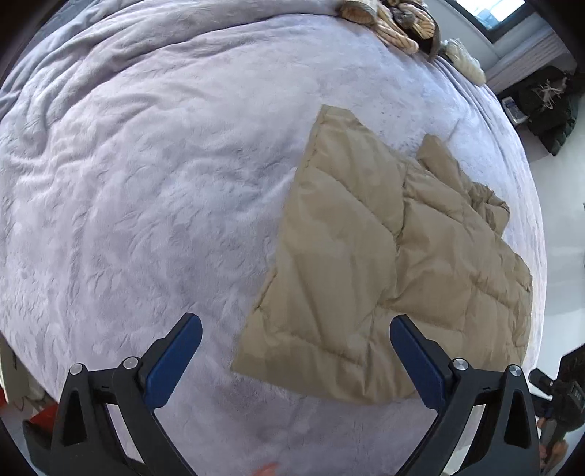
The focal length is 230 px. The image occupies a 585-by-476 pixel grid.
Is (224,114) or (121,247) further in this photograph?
(224,114)

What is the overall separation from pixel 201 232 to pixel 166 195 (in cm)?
6.5

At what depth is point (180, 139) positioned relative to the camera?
0.747 ft

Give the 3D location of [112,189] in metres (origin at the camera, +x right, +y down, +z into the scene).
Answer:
(-0.226, -0.073, 0.201)

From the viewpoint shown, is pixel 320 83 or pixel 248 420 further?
pixel 320 83

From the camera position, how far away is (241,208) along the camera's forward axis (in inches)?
9.40

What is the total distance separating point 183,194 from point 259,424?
0.855ft

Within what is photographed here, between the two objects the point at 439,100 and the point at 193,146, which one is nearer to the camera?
the point at 193,146

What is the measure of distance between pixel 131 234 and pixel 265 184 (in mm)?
166

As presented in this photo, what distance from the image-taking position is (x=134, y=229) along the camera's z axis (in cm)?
20.6

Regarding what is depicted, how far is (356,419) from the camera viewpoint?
7.72 inches

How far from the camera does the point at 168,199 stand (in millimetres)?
227

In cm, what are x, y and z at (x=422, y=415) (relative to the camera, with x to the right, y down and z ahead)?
(17.5, 22.8, 21.0)

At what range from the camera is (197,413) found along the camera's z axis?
16.4 cm

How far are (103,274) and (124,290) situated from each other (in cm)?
3.6

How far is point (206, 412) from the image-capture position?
16.5 centimetres

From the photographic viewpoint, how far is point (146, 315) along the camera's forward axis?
19.4 centimetres

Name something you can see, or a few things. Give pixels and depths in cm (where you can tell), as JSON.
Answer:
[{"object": "beige quilted puffer jacket", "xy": [384, 264]}, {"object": "lilac bed cover", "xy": [146, 182], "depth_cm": 21.9}]
